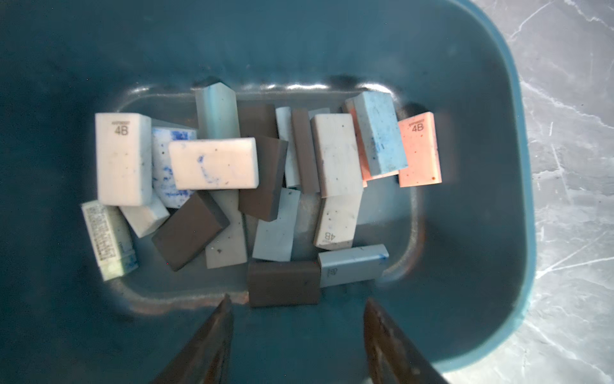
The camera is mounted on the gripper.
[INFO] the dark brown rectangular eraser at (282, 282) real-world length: 2 inches
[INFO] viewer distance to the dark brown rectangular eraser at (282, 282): 5 inches
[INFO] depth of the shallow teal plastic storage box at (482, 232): 5 inches
